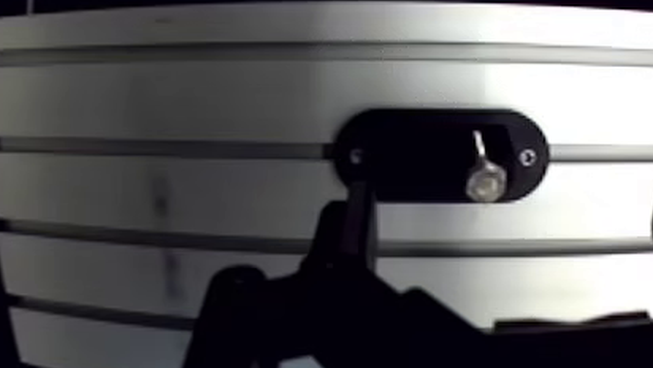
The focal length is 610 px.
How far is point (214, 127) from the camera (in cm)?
29.9
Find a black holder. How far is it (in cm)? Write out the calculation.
Pixel: (409, 154)
Edge pixels: (438, 108), (438, 202)
Apparent size = 202 - 108 = 94 px
Real size ≈ 4.5 cm
Depth = focal length * real size / apparent size = 610 * 4.5 / 94 = 29.2 cm
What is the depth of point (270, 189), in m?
0.303
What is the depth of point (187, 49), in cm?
29.8
